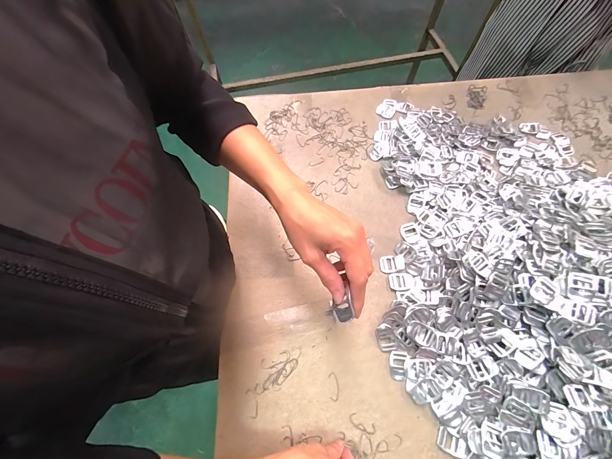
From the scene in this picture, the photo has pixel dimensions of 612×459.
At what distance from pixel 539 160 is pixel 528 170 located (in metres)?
0.050

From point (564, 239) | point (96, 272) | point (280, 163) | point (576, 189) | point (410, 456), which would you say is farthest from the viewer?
point (576, 189)

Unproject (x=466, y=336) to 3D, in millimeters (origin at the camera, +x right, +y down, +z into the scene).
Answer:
(236, 158, 390)

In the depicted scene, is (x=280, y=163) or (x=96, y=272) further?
(x=280, y=163)

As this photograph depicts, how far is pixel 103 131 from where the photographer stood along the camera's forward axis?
0.534 ft

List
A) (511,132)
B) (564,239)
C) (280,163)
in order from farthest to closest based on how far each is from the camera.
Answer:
1. (511,132)
2. (564,239)
3. (280,163)

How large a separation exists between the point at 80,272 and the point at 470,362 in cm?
46.2

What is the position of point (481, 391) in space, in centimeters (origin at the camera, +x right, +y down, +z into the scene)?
(24.3, 22.5, 36.7)

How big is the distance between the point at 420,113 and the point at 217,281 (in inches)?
21.40

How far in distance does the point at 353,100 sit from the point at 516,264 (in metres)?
0.459

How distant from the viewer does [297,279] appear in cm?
45.5

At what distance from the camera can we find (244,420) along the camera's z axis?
0.378m

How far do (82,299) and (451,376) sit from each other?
43.3 centimetres

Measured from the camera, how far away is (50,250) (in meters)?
0.133

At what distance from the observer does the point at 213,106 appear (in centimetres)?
29.7

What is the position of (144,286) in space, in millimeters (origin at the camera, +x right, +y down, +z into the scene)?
(-107, 38, 174)

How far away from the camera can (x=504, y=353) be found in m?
0.377

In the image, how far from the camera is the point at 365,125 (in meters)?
0.580

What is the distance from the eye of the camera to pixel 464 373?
376mm

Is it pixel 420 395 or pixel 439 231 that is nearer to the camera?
pixel 420 395

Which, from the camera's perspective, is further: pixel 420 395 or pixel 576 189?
pixel 576 189

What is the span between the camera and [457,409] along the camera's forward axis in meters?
0.364

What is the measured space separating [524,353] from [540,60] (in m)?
0.924
